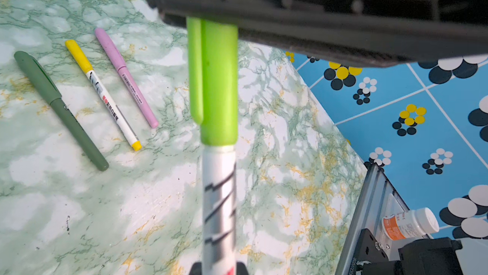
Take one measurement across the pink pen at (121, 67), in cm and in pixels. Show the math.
Physical size ≈ 13.9 cm
Opposite edges: (98, 28), (156, 127)
Apparent size = √((156 - 98)² + (127 - 28)²) = 115 px
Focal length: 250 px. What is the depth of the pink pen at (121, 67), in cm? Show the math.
Depth = focal length × physical size / apparent size = 250 × 13.9 / 115 = 30.2 cm
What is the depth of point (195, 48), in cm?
6.6
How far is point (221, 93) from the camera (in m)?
0.067
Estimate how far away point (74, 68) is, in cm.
28.6
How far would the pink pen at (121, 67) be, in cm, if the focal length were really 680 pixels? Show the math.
Depth = focal length × physical size / apparent size = 680 × 13.9 / 115 = 82.2 cm
